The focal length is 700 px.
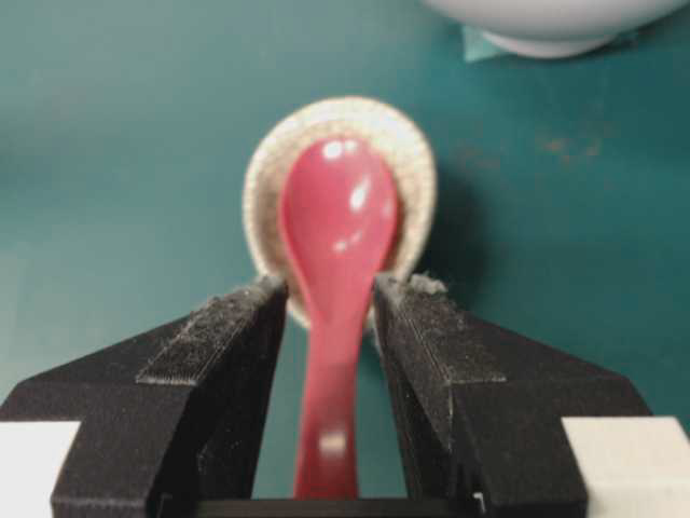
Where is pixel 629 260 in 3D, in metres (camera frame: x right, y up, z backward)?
(0.093, 0.003, -0.225)

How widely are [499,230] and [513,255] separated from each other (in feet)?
0.036

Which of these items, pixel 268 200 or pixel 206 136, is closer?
pixel 268 200

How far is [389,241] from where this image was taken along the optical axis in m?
0.219

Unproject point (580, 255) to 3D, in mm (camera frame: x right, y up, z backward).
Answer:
(79, 5, -229)

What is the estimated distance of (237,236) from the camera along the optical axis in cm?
25.6

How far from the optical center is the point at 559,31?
22.6cm

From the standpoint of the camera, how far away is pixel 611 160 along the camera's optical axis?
0.248 metres

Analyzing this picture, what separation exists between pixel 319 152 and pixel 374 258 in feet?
0.153

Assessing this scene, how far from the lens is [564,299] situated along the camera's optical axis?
22.2cm

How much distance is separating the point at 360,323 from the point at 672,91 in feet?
0.518

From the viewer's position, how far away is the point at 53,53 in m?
0.335

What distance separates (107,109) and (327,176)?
12.7 cm

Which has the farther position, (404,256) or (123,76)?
(123,76)

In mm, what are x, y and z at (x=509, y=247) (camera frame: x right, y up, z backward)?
(57, 7, -235)

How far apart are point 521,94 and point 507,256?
0.076 m

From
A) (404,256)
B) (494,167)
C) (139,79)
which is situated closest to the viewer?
(404,256)

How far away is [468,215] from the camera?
0.245 meters

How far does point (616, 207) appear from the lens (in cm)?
23.7

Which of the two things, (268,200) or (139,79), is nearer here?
(268,200)

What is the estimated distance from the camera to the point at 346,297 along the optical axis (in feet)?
0.663

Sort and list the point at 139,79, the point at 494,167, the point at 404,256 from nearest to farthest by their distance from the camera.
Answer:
the point at 404,256 → the point at 494,167 → the point at 139,79

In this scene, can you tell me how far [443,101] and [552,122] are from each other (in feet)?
0.140
